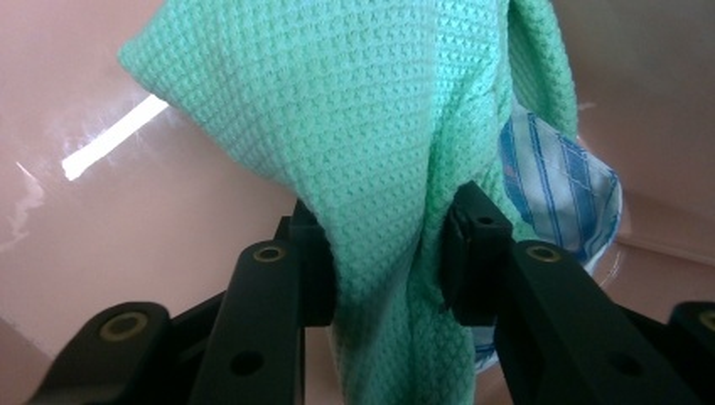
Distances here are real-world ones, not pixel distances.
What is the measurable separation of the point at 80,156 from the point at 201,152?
3.5 centimetres

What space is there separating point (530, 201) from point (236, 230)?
0.284 ft

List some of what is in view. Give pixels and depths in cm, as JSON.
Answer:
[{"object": "blue-and-white striped cloth", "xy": [560, 181], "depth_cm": 10.1}, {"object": "green waffle-weave cloth", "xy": [363, 127], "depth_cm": 7.7}]

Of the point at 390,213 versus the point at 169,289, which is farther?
the point at 169,289

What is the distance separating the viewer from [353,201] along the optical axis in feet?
0.26

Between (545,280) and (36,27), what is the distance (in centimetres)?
14.3

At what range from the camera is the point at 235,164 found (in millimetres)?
113

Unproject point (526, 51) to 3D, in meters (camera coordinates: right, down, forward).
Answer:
(0.046, -0.041, 0.099)

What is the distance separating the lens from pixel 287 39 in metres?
0.07

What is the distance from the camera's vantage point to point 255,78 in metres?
0.07

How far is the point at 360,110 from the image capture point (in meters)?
0.08

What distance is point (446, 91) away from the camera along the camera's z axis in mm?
88

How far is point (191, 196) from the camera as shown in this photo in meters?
0.11

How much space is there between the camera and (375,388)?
0.283ft

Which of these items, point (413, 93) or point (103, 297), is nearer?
point (413, 93)

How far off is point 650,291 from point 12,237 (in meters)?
0.22

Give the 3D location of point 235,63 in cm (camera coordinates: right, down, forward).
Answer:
(-2.4, -2.7, 7.1)
